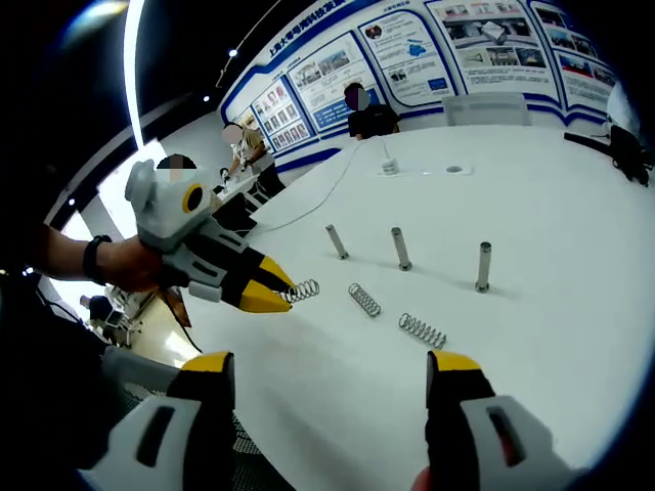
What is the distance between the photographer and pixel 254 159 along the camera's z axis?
2119mm

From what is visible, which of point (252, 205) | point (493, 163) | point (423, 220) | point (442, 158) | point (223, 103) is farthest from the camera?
point (223, 103)

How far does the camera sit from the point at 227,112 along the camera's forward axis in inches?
135.99

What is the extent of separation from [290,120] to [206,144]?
231.5 centimetres

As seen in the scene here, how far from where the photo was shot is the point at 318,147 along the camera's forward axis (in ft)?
9.38

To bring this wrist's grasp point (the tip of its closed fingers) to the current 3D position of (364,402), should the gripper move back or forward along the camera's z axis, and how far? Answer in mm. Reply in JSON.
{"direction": "forward", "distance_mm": 29}

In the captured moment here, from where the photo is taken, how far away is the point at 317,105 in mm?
2325

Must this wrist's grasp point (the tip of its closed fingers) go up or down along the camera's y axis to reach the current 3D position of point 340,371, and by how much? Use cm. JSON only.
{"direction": "down", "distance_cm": 5.4}

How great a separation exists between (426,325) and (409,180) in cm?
36.7

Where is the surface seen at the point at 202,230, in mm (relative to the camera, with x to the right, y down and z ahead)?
(-134, -24, 193)

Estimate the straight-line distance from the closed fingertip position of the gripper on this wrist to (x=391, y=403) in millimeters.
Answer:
81

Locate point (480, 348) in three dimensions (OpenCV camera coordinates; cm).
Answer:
(13.1, 8.3, 14.3)

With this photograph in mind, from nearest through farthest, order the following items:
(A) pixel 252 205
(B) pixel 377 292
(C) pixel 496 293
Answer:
(C) pixel 496 293 → (B) pixel 377 292 → (A) pixel 252 205

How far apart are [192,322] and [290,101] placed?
3.18 meters

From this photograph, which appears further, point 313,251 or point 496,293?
point 313,251

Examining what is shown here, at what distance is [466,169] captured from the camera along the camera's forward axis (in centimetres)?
39.2

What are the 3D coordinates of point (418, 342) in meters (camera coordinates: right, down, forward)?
(0.082, 0.083, 0.180)

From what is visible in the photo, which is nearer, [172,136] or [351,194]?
[351,194]

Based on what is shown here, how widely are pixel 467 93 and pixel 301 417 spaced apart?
7.417ft

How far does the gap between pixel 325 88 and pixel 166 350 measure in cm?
354.5

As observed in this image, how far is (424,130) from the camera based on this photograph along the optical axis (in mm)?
841

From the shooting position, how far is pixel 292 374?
0.673 ft

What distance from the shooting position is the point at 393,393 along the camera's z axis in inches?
5.95

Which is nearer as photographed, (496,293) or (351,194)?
(496,293)

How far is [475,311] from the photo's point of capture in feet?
0.57

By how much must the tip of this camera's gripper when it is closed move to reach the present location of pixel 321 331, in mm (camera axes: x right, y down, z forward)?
(-15, 29, 113)

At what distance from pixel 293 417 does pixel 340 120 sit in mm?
2818
